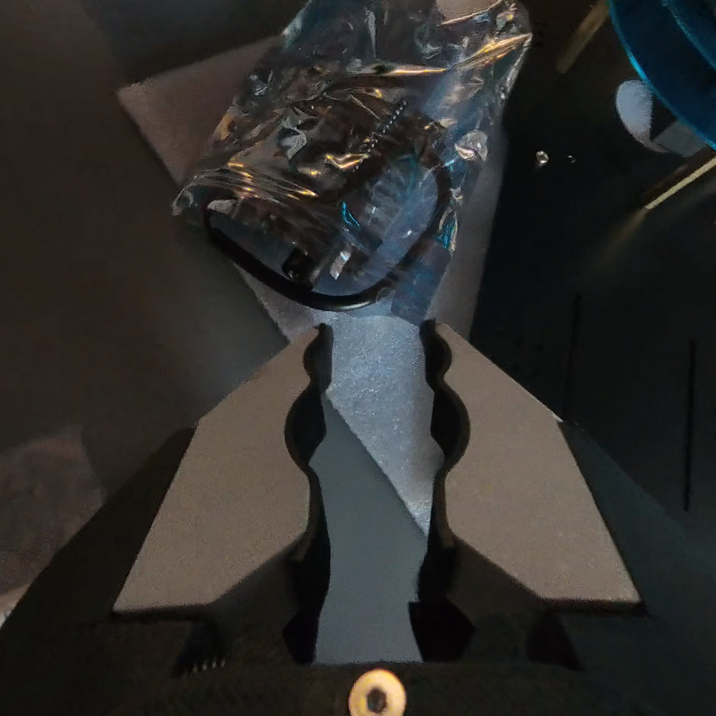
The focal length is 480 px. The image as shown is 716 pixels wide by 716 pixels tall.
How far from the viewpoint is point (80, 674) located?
57mm

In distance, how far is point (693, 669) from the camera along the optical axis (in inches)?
2.09

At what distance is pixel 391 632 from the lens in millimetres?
143

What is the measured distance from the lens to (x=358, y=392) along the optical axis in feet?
0.516

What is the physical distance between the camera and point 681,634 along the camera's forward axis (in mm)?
57

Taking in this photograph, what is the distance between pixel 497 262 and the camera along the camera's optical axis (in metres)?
0.174

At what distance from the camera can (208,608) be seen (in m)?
0.063

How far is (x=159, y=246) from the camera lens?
159mm

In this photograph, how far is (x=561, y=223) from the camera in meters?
0.186

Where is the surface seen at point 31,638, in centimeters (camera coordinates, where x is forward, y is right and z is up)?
(6.2, -4.0, -3.5)
